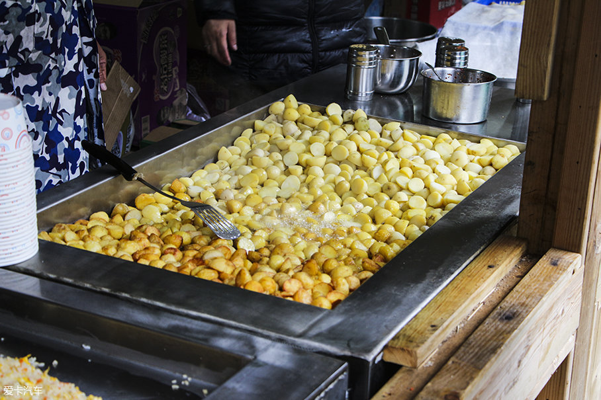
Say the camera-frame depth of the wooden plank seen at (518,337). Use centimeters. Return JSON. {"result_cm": 152.0}
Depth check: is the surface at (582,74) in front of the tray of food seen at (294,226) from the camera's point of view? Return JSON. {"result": true}
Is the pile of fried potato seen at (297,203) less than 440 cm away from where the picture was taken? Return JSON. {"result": true}
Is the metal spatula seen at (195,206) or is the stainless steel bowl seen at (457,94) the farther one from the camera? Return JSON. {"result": "stainless steel bowl"}
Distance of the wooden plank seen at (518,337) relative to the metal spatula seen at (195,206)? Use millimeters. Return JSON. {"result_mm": 676}
